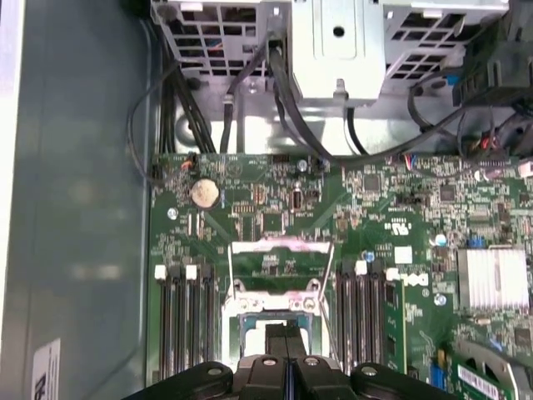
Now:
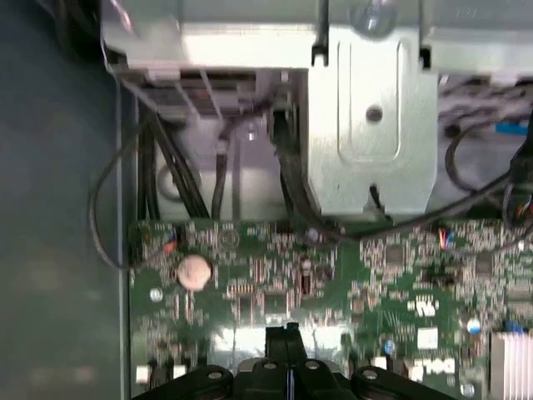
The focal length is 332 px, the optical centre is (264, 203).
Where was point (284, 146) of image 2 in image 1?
[276, 61]
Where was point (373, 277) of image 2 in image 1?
[354, 202]
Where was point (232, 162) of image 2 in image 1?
[237, 113]
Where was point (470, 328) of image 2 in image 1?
[437, 241]
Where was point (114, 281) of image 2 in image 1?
[140, 194]
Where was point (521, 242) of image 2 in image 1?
[477, 173]
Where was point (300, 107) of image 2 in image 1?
[287, 35]
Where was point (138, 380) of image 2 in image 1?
[156, 279]
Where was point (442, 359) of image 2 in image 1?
[417, 274]
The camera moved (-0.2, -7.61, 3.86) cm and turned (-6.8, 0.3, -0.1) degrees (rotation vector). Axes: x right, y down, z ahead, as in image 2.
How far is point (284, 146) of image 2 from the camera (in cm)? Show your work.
Match in image 1: (276, 61)
Lens distortion: small
With the camera's turn undone = (276, 61) rotated by (6.8, -0.3, 0.1) degrees = (275, 12)
Parallax in y = 12 - 146 = -134 px
Pixels from centre = 12 - 203 = -191 px
Depth = (focal length * move down - pixels from centre * move ahead) / parallax = (332 * (-7.61) - (-191) * 3.86) / (-134) = (-2526.52 - (-737.26)) / (-134) = -1789.26 / (-134) = 13.4 cm
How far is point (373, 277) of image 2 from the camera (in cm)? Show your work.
Match in image 1: (354, 202)
Lens distortion: small
With the camera's turn undone = (354, 202) rotated by (6.8, -0.3, 0.1) degrees = (353, 163)
Parallax in y = 163 - 277 = -114 px
Pixels from centre = 163 - 203 = -40 px
Depth = (focal length * move down - pixels from centre * move ahead) / parallax = (332 * (-7.61) - (-40) * 3.86) / (-114) = (-2526.52 - (-154.4)) / (-114) = -2372.12 / (-114) = 20.8 cm
